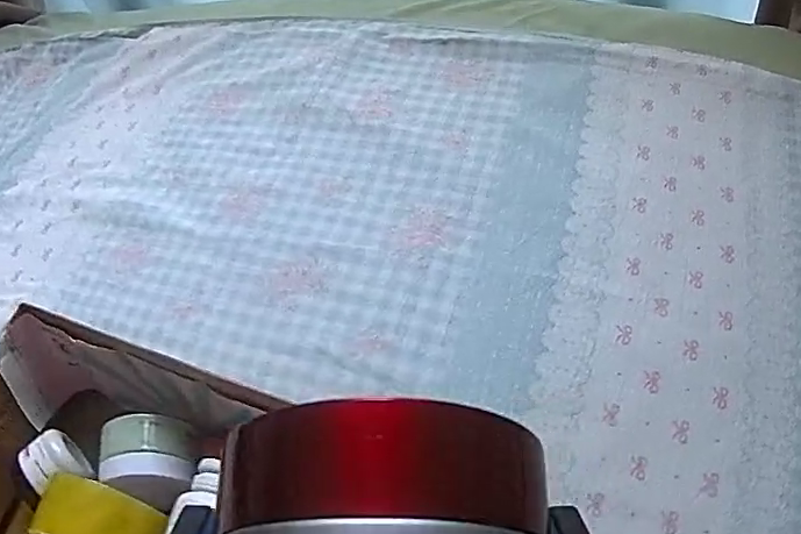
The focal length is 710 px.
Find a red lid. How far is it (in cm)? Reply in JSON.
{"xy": [402, 460], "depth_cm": 8.7}
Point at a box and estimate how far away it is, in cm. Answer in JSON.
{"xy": [47, 364], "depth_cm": 50.6}
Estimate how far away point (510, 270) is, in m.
0.522
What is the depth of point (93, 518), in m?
0.389
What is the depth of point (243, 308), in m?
0.557
